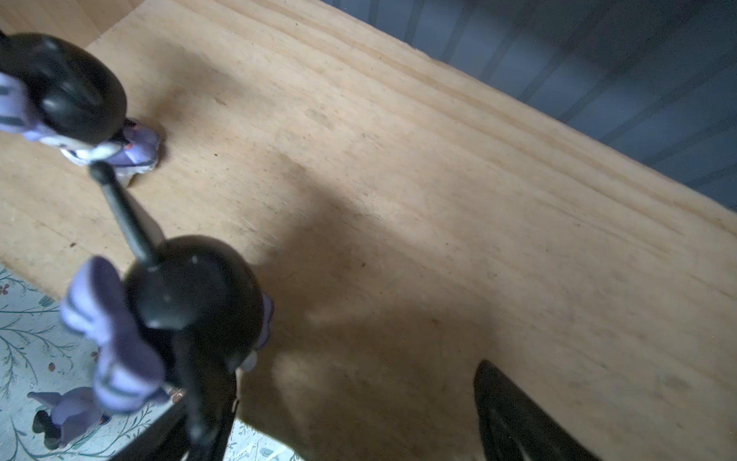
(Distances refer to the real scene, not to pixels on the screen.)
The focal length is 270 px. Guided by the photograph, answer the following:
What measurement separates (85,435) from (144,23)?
0.347 meters

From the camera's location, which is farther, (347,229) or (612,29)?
(612,29)

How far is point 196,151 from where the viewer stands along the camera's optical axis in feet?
0.402

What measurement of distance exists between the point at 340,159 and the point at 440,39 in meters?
0.304

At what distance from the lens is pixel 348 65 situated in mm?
152

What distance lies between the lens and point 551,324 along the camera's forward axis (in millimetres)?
124

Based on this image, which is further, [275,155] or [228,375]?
[275,155]

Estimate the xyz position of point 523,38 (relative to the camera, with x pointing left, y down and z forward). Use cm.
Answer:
(-17.2, -20.1, 29.9)

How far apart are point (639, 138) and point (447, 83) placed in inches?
12.77

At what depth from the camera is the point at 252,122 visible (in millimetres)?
132

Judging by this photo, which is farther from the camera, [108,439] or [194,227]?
[108,439]

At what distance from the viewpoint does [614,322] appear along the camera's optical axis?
129 mm

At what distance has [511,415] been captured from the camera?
80 mm

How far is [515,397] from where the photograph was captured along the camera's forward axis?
7.9cm

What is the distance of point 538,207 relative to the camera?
0.142 meters

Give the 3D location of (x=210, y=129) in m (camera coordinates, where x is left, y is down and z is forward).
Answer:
(0.079, -0.047, 0.127)

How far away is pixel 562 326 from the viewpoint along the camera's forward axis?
0.408 feet

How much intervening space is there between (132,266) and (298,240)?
6.3 centimetres

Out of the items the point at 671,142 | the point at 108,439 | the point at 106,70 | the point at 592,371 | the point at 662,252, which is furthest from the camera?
the point at 671,142

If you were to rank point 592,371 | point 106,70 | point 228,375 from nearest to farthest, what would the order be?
1. point 228,375
2. point 106,70
3. point 592,371

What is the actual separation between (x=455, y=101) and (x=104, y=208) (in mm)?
181

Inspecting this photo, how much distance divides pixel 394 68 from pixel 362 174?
0.231 ft

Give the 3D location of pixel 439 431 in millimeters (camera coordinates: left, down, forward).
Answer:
(-27, 72, 105)
